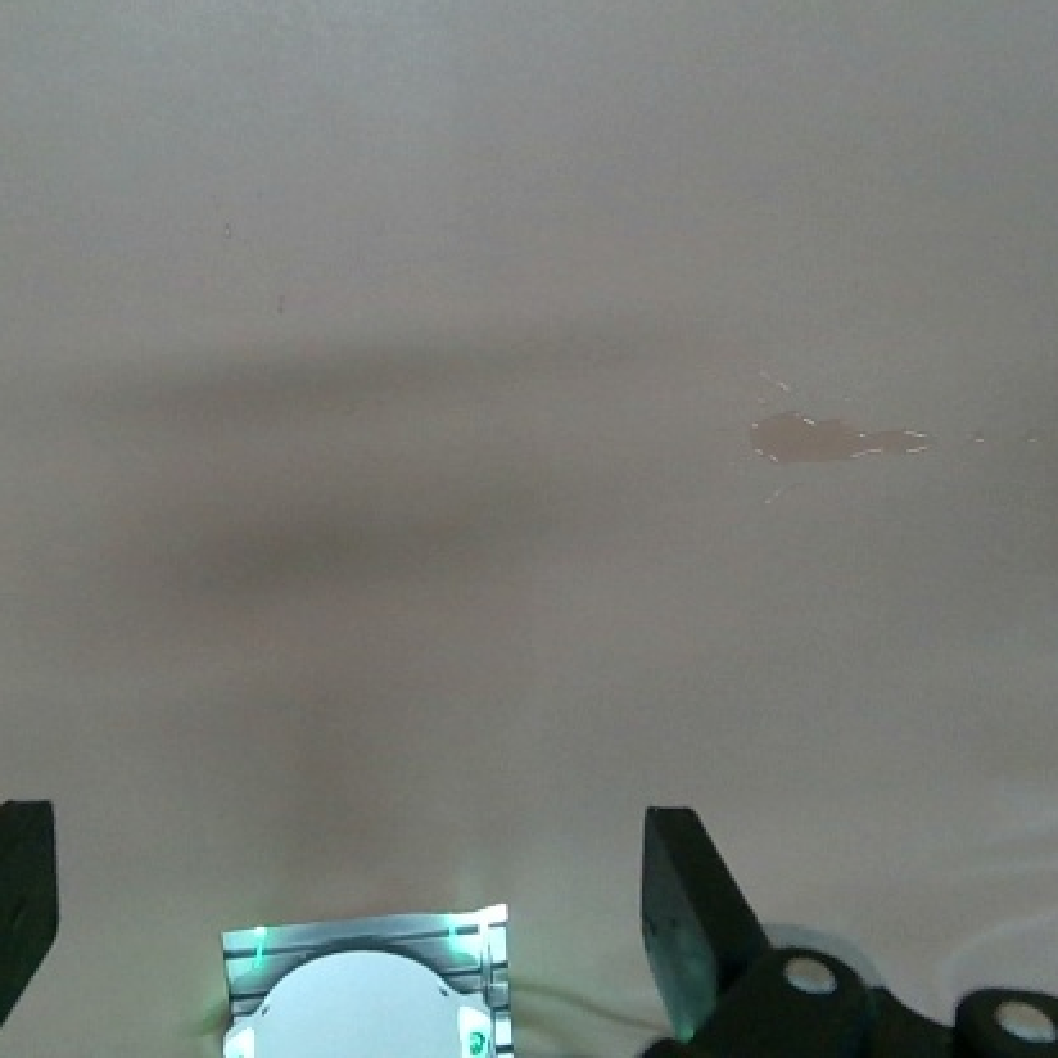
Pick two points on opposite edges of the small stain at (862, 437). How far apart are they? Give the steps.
Real span: about 10.7 cm
Edge pixels: (751, 437), (925, 437)
Span in pixels = 925 - 751 = 174 px
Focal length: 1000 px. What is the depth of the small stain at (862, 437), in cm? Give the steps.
Depth = focal length * real span / span in pixels = 1000 * 10.7 / 174 = 61.5 cm
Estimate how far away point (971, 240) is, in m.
0.56
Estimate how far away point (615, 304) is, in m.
0.56
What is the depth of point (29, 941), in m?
0.14
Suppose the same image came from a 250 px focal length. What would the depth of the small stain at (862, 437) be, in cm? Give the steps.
Depth = focal length * real span / span in pixels = 250 * 10.7 / 174 = 15.4 cm
